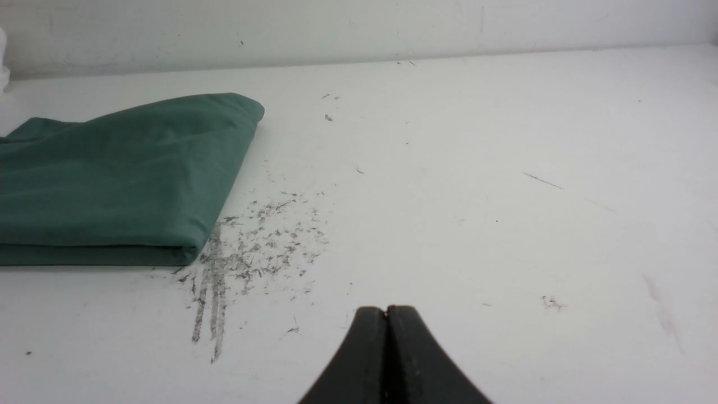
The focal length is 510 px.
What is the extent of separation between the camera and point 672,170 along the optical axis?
454 mm

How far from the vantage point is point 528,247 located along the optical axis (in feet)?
1.22

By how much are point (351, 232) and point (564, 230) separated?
0.16 m

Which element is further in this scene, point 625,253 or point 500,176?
point 500,176

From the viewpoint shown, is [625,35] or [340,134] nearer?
[340,134]

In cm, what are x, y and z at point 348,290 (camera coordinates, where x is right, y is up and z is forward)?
(-1.4, -5.3, 33.9)

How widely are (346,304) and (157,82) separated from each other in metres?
0.52

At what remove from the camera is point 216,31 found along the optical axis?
0.70 meters

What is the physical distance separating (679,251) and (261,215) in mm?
314

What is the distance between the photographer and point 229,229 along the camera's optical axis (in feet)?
1.33

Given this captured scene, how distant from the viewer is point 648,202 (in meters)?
0.41

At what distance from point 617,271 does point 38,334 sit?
0.38 m

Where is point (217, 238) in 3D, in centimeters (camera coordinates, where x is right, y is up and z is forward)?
(-11.8, -2.1, 39.5)

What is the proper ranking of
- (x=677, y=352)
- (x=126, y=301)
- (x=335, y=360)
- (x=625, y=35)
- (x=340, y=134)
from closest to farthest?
(x=335, y=360) < (x=677, y=352) < (x=126, y=301) < (x=340, y=134) < (x=625, y=35)

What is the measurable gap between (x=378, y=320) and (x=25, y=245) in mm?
385

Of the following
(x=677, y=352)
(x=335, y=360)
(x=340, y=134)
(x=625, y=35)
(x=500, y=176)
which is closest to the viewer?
(x=335, y=360)

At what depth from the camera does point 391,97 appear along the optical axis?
2.071ft

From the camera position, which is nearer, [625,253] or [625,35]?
[625,253]

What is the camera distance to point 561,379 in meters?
0.27

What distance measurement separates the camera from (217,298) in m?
0.34

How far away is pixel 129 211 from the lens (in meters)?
0.37

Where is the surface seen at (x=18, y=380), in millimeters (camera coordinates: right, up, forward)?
(-200, -97, 290)

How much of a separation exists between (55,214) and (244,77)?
1.272 ft
